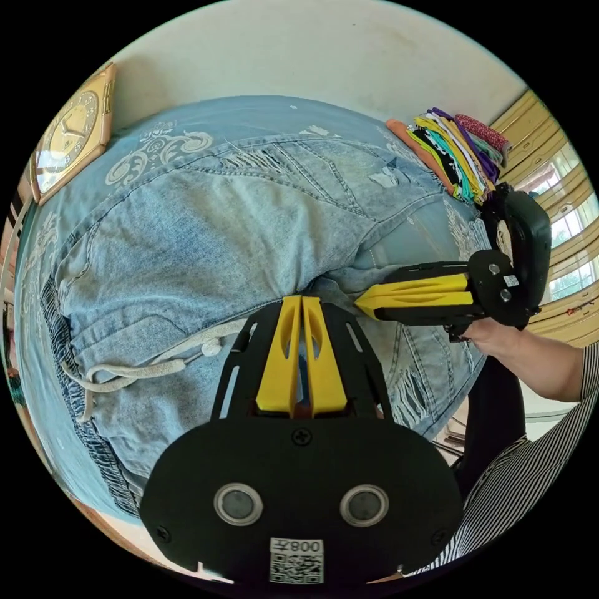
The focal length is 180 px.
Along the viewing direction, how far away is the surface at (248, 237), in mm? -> 181 mm
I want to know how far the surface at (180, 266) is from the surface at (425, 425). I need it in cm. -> 38.9 cm
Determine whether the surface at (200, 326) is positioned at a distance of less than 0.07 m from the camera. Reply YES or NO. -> NO
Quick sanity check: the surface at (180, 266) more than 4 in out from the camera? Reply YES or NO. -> YES
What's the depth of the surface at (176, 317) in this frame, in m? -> 0.139 m
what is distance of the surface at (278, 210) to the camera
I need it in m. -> 0.201 m
